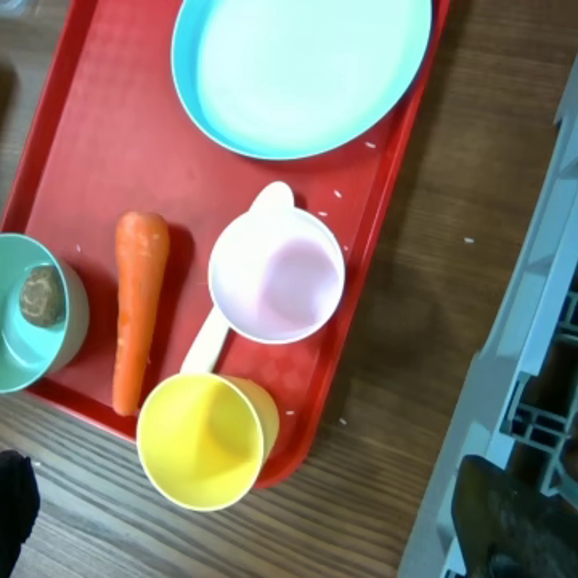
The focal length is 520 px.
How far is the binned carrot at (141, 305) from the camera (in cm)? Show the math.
Real size ≈ 14.1 cm
Opposite edges: (139, 405), (143, 213)
Apparent size = √((143 - 139)² + (405 - 213)²) = 192 px
Distance = focal length × real size / apparent size = 520 × 14.1 / 192 = 38.2 cm
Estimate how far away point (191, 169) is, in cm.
40.1
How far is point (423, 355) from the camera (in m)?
0.34
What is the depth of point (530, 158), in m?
0.33
